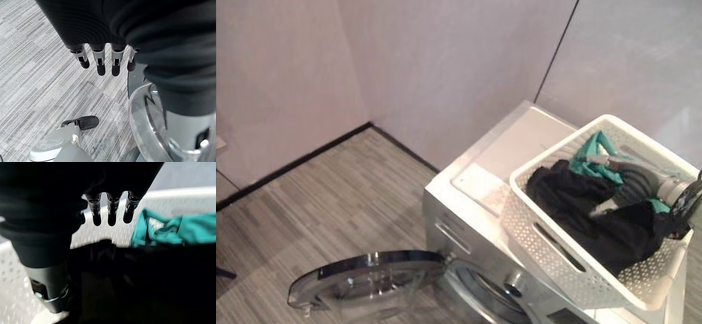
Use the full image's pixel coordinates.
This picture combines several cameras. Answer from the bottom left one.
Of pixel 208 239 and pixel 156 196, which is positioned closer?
pixel 208 239

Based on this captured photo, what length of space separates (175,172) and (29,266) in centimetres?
47.7

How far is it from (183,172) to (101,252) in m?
0.411

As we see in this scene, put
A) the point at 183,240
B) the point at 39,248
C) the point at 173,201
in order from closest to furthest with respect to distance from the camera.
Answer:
1. the point at 39,248
2. the point at 183,240
3. the point at 173,201

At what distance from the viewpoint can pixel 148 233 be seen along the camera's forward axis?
24.9 cm

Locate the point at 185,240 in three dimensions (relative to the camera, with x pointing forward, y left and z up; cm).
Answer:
(18.6, -14.2, 1.2)

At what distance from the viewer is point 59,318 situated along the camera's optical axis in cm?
15.5

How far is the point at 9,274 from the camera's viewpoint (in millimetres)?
150

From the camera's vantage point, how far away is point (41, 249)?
0.187 ft

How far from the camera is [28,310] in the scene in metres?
0.168

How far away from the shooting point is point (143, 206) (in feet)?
0.922

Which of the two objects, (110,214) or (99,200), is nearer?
(99,200)

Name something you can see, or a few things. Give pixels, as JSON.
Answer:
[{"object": "black cloth", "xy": [135, 280]}, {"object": "teal cloth", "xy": [181, 229]}]

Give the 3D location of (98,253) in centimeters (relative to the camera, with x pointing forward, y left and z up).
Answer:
(13.4, 0.6, -0.8)

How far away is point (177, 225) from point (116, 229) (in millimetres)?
121

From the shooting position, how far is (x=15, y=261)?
0.505ft

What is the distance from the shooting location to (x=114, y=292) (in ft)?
0.290

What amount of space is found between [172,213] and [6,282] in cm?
34.1
